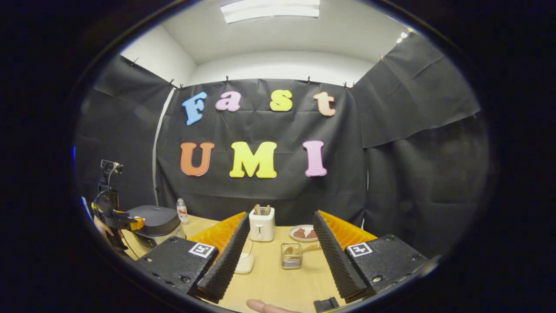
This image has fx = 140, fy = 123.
Could you tell me how far apart point (x=230, y=118) and point (x=165, y=114) really are (centimeters)? Roughly is fine.
65
Work out how far point (x=327, y=91) is from the camera's viewpoint. Give it in centimeters. Roughly is fine.
115
At what distance from the camera does point (x=311, y=102) appear (centimeters)? Roughly is fine.
113
